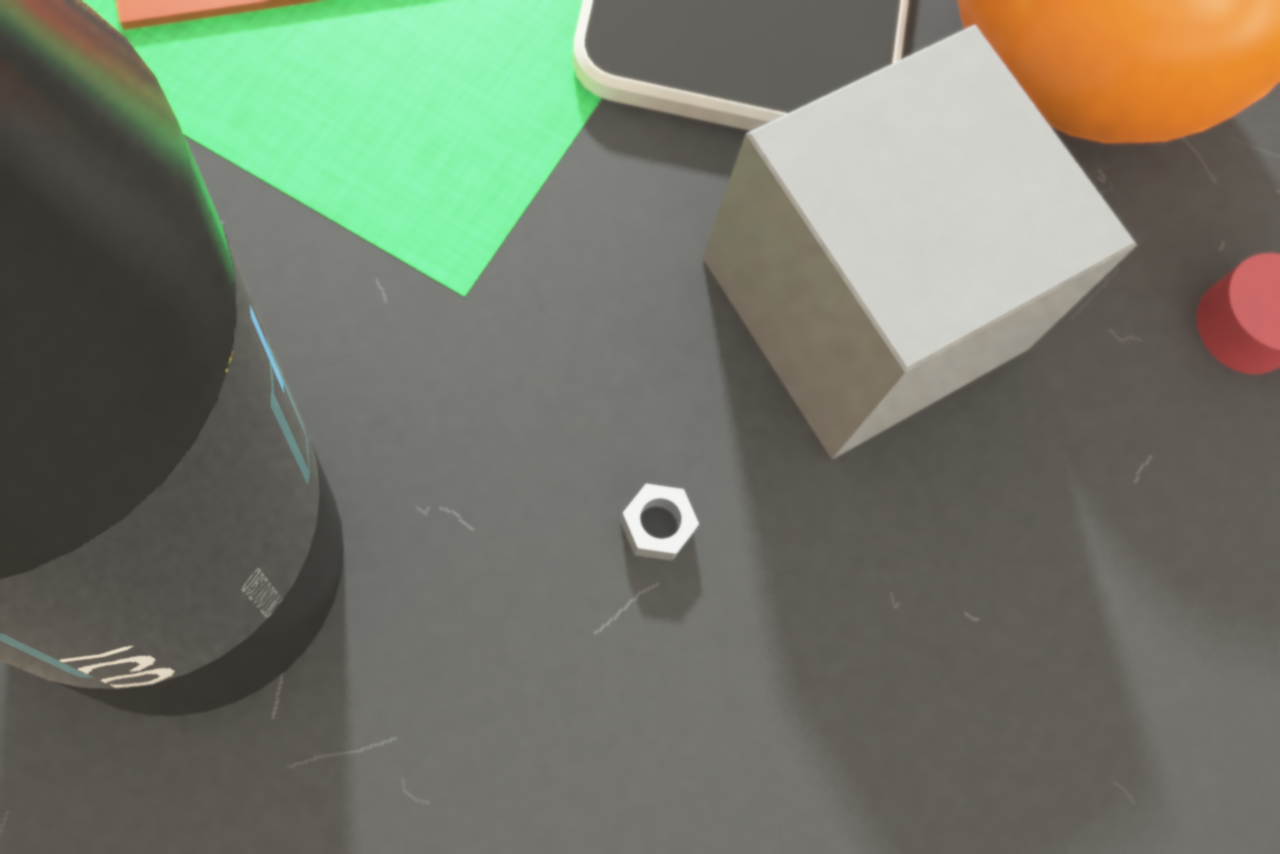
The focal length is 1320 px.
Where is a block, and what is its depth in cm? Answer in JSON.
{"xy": [906, 237], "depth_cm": 23.0}
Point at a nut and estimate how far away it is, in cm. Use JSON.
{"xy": [668, 502], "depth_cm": 25.9}
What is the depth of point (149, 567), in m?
0.15
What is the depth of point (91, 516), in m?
0.13
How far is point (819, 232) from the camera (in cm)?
22.8
